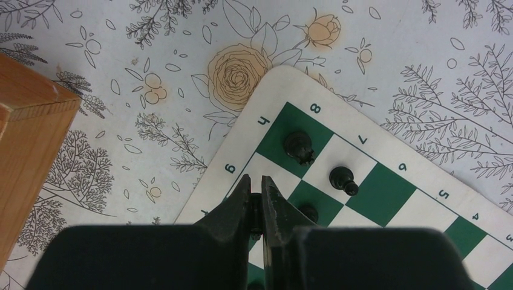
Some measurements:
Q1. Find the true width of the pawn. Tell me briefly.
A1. 14 mm, roughly.

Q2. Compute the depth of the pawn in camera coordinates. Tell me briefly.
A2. Roughly 167 mm.

